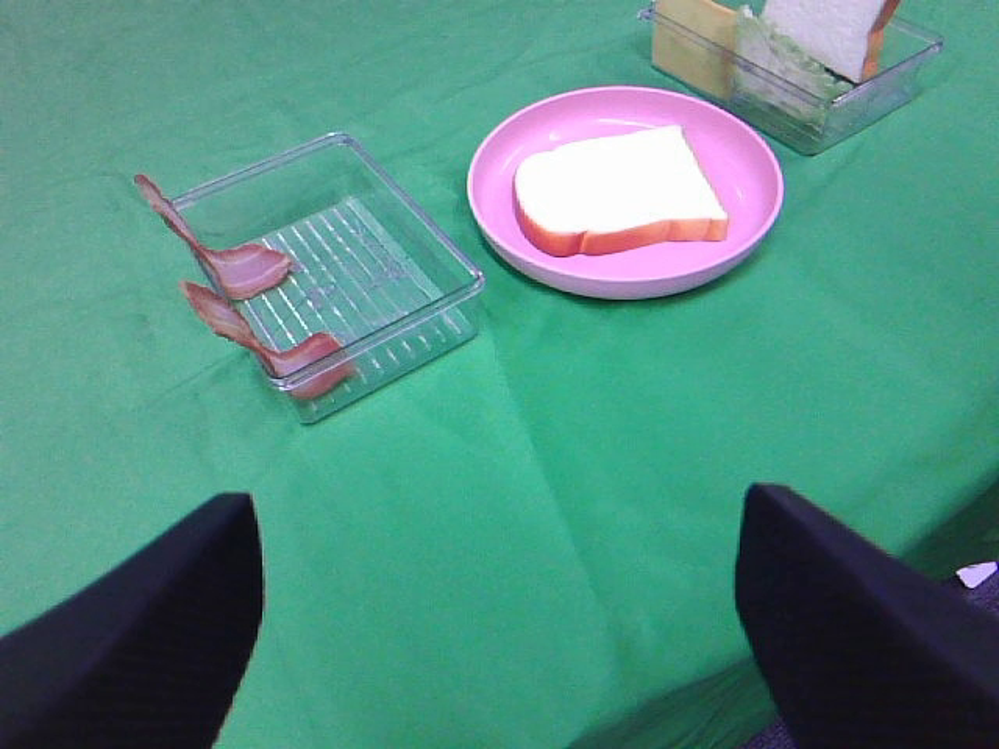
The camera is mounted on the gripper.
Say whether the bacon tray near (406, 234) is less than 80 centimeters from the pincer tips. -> Yes.
